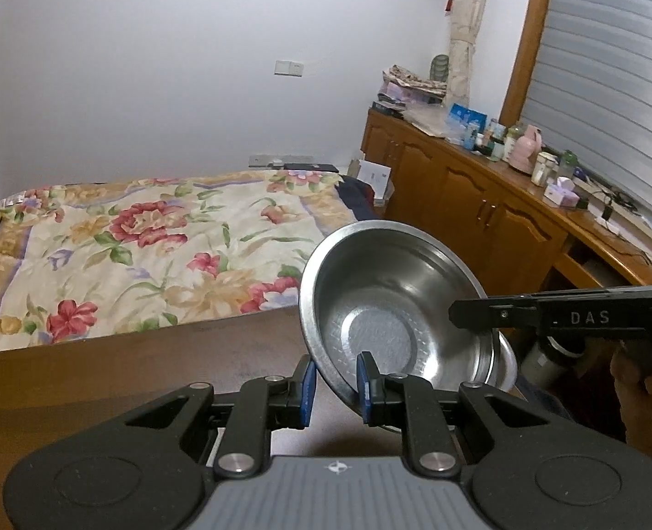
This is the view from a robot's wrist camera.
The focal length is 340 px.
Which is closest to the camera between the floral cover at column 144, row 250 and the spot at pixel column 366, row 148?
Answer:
The floral cover at column 144, row 250, by the look of it.
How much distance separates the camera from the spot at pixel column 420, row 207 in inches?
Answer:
Approximately 71.4 inches.
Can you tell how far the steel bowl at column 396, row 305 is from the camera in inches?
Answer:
It's 8.9 inches away.
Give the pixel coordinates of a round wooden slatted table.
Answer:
I can't tell, because I don't see any round wooden slatted table.
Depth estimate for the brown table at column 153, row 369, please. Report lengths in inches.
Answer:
11.4 inches.
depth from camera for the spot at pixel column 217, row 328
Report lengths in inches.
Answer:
It's 13.7 inches away.
